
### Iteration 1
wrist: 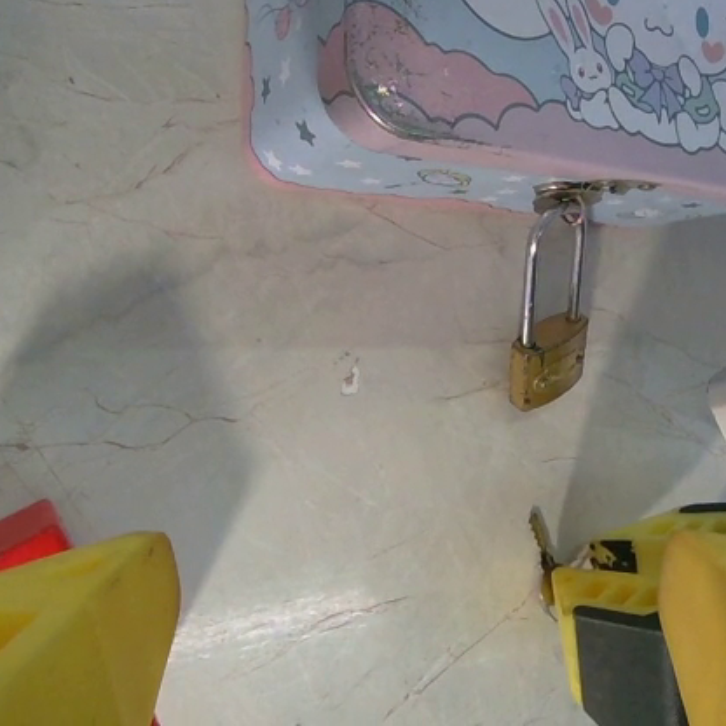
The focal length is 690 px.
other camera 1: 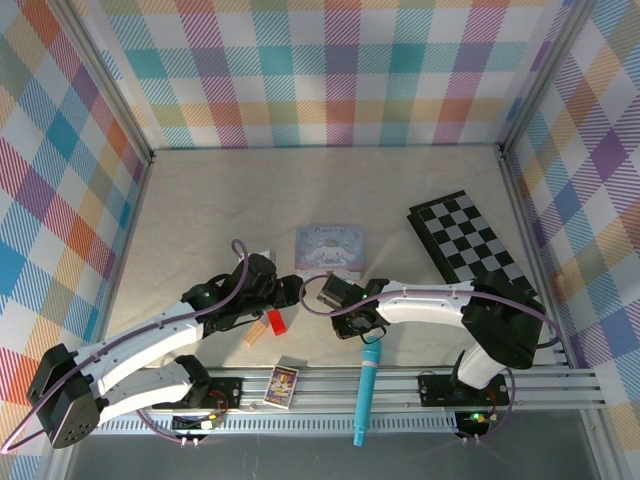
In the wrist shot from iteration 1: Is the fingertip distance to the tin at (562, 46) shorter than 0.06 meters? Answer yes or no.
no

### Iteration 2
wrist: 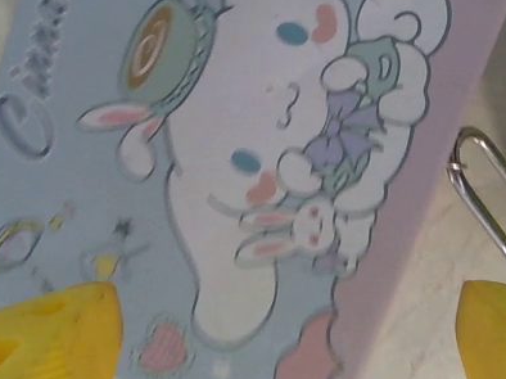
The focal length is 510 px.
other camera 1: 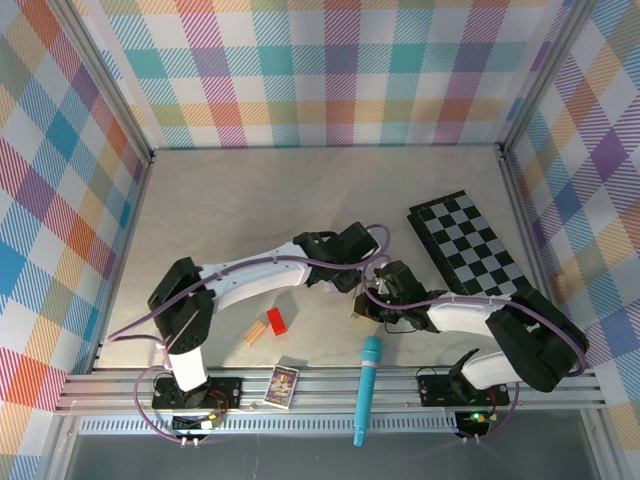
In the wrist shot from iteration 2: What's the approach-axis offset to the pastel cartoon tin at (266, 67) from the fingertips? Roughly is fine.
Something like 0.05 meters.
